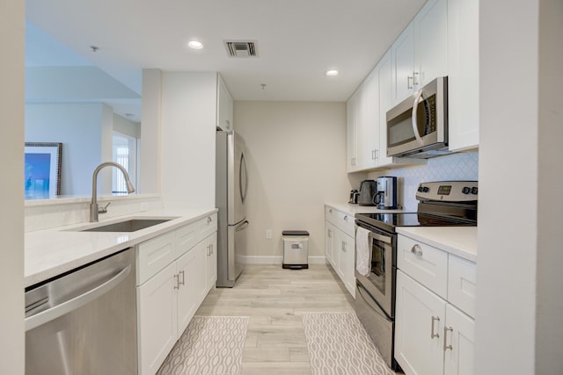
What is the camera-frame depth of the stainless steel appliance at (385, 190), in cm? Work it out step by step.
Opposite edges: (385, 176), (385, 209)
Actual size across the view ≈ 35.0 cm
Apparent size = 209 − 176 = 33 px
Focal length ≈ 240 px
Depth = focal length × actual size ÷ apparent size = 240 × 35.0 ÷ 33 = 254.5 cm
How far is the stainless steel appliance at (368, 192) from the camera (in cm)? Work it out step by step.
Opposite edges: (369, 179), (365, 206)
Actual size across the view ≈ 33.2 cm
Apparent size = √((369 − 365)² + (206 − 179)²) = 27 px
Depth = focal length × actual size ÷ apparent size = 240 × 33.2 ÷ 27 = 295.1 cm
